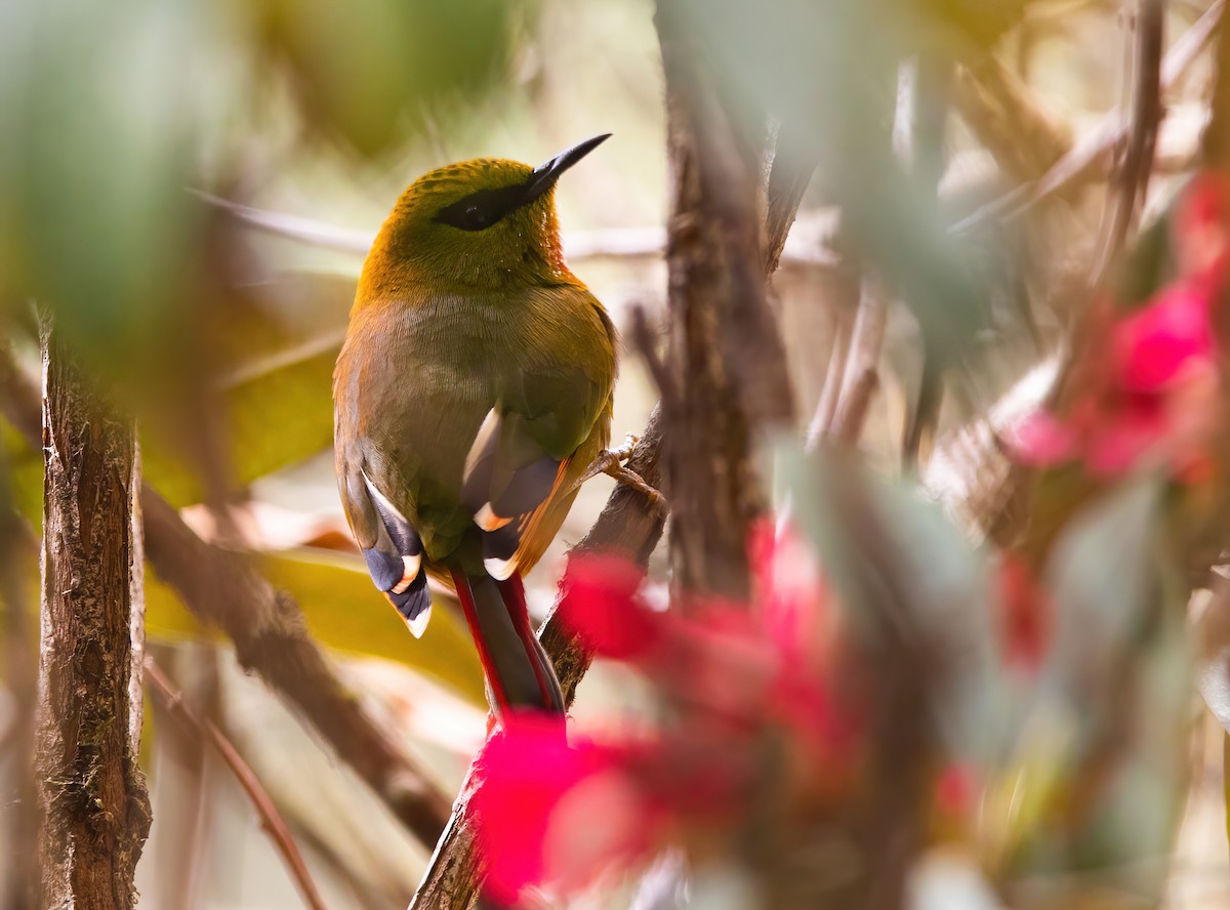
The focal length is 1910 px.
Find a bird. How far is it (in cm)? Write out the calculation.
Position in the image: (472, 404)
Opposite edges: (476, 162), (496, 713)
Size in the image = √((496 − 476)² + (713 − 162)²) = 551 px
Real size ≈ 10.2 cm
Depth = focal length × real size / size in the image = 1910 × 10.2 / 551 = 35.4 cm
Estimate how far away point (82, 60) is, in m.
0.170
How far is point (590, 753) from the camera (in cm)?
19.7
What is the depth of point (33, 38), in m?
0.169
